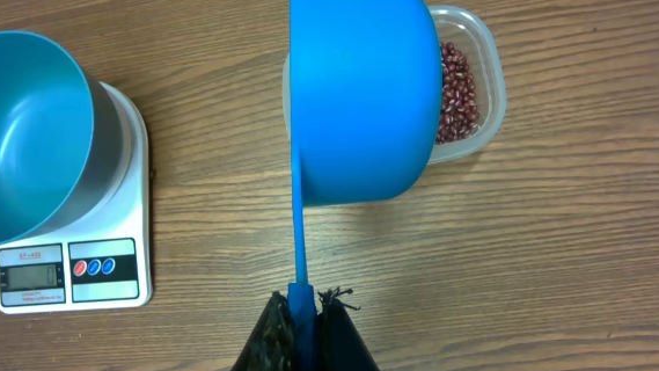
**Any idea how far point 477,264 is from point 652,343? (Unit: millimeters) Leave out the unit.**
140

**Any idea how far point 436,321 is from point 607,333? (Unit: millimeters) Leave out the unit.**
133

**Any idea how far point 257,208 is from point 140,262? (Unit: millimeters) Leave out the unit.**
115

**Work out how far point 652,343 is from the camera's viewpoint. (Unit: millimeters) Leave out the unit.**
303

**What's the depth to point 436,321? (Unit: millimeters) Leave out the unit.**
320

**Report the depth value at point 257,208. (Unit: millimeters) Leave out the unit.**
348

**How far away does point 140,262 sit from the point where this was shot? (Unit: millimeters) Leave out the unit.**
332

